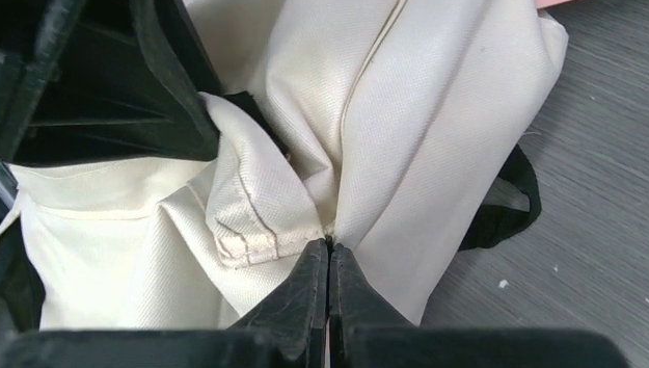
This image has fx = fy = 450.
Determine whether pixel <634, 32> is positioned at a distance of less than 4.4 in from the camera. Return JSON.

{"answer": false}

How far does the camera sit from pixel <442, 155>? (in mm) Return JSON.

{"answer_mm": 165}

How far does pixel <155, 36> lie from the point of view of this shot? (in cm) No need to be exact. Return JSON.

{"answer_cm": 13}

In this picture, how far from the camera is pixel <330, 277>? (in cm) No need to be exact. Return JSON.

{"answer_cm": 11}

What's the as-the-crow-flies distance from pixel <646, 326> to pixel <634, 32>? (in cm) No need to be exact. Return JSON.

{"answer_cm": 17}

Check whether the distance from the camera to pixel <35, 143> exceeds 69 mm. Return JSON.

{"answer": true}

